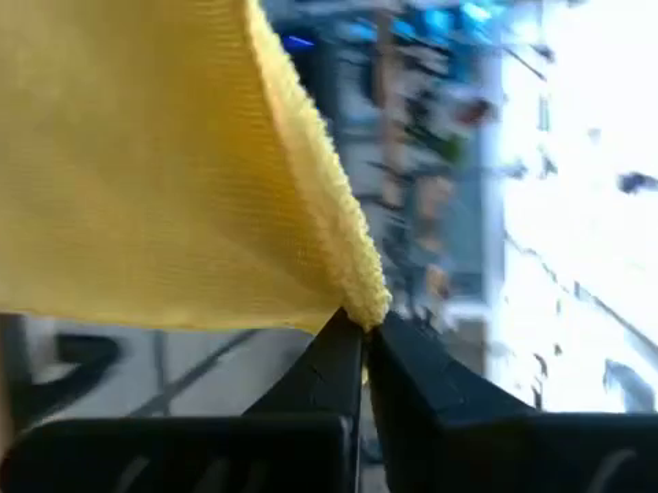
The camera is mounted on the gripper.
**Question:** Depth reading at pixel [624, 201]? [m] Use a full sentence.
**Answer:** The distance between the camera and pixel [624, 201] comes out to 2.92 m.

**Question:** In this picture, how far from the camera is pixel [427, 300]? [m] Tell me briefly.
**Answer:** From the lens, pixel [427, 300] is about 3.28 m away.

**Question:** Say how much deeper pixel [402, 86] sits than pixel [416, 421]. [m] Use a full sentence.
**Answer:** The depth offset of pixel [402, 86] relative to pixel [416, 421] is 3.04 m.

**Question:** How far off is pixel [647, 286] from whoever took this picture? [m] Tell me briefly.
**Answer:** Pixel [647, 286] appears at a camera distance of 2.87 m.

**Question:** What depth does the camera see pixel [532, 144] at? [m] Tell me briefly.
**Answer:** Pixel [532, 144] lies at roughly 3.10 m from the camera.

**Question:** Quick one: depth of pixel [592, 30]? [m] Tell me briefly.
**Answer:** Along the camera's viewing axis, pixel [592, 30] is 2.95 m out.

**Question:** Say how far pixel [416, 421] is from pixel [532, 144]. [m] Tell me briefly.
**Answer:** The straight-line distance between pixel [416, 421] and pixel [532, 144] is 3.41 m.

